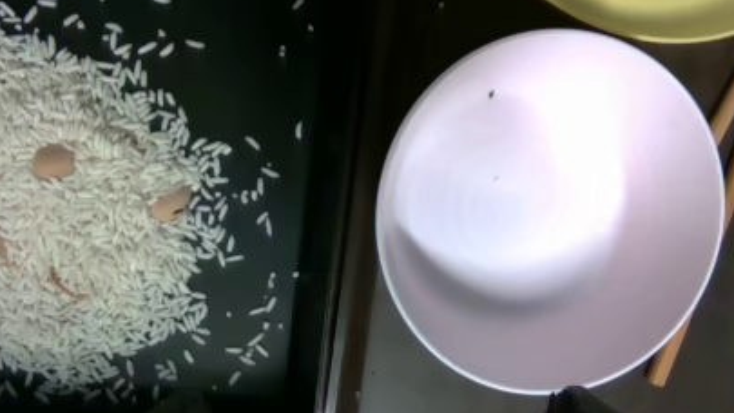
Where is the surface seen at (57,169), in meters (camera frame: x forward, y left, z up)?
(0.206, 0.108, 0.013)

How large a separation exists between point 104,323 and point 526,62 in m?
0.18

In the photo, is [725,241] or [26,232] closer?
[26,232]

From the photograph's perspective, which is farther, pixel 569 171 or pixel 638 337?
pixel 569 171

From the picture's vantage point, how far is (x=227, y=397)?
0.23 m

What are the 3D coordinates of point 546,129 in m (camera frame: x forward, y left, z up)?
(0.231, -0.071, 0.030)

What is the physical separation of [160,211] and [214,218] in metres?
0.02

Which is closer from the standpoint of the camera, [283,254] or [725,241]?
[283,254]

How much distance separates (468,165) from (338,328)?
81 mm

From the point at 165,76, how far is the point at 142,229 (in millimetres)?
56

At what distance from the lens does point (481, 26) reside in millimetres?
227

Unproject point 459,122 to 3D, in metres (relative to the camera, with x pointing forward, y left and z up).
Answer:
(0.227, -0.036, 0.032)

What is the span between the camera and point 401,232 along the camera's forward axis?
22.4 centimetres

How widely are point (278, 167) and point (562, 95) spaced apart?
11.1 cm

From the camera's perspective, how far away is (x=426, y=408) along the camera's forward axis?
24.0 cm

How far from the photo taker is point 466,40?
22.7 centimetres

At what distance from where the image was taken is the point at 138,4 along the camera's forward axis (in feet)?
0.69

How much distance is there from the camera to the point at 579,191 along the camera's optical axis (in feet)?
0.78

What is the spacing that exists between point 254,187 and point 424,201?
0.214 ft

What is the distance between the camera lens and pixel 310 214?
225 mm

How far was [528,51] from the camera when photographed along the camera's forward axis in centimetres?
19.5
